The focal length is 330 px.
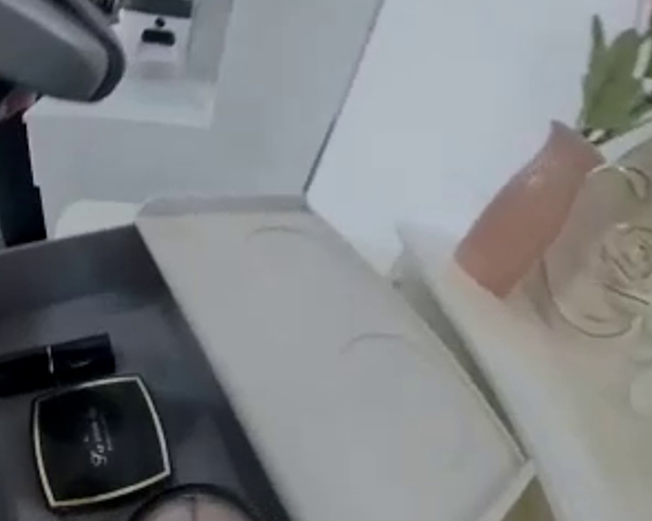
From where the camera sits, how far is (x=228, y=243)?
0.207m

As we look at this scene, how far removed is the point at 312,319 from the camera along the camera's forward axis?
0.604 feet

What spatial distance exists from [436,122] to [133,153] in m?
0.551

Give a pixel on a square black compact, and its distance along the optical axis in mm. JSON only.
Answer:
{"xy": [100, 438], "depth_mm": 115}

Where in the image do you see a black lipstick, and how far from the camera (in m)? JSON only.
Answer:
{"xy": [49, 360], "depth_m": 0.133}

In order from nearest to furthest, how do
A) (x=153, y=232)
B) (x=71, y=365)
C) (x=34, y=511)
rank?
(x=34, y=511) → (x=71, y=365) → (x=153, y=232)

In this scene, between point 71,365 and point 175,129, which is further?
point 175,129

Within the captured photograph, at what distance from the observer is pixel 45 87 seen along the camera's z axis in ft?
0.287

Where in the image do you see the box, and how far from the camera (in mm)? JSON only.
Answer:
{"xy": [65, 290], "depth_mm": 179}

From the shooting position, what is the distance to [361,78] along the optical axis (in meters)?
0.705

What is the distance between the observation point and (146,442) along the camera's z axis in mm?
125

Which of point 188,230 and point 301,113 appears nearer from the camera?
point 188,230

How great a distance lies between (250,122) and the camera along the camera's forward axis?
70.1cm

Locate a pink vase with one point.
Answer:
(529, 201)

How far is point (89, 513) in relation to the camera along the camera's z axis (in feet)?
0.311

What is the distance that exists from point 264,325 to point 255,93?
63.1cm

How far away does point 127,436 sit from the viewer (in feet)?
0.402

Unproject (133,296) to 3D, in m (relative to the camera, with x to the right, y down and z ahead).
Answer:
(-0.135, 0.020, 0.214)

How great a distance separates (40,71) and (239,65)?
0.626 meters

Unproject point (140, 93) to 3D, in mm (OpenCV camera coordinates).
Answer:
(-419, -449, 762)

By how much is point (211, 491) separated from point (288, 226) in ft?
0.650
